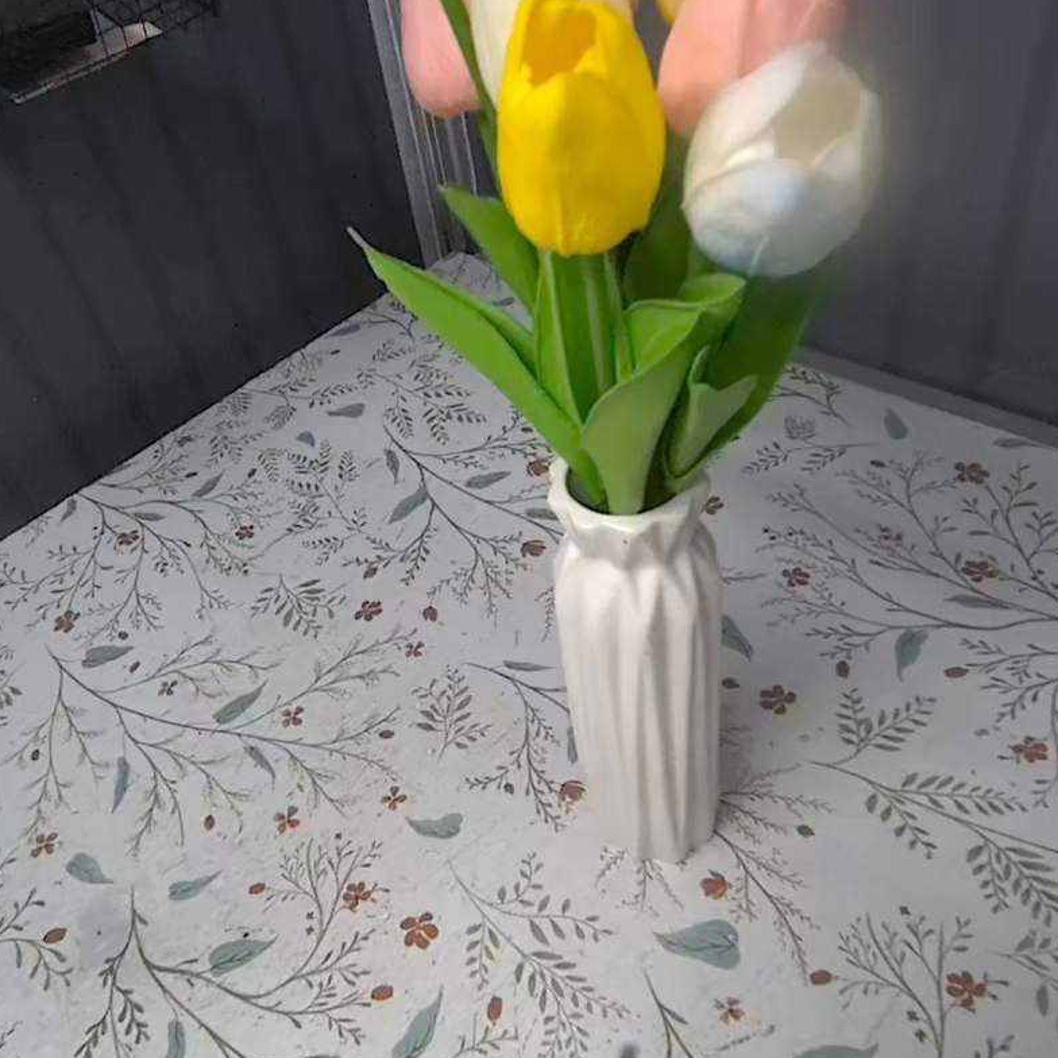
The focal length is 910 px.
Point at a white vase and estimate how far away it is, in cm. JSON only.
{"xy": [643, 594], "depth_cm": 29.8}
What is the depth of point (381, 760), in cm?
46.9
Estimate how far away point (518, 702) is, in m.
0.478
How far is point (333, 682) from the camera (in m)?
0.514
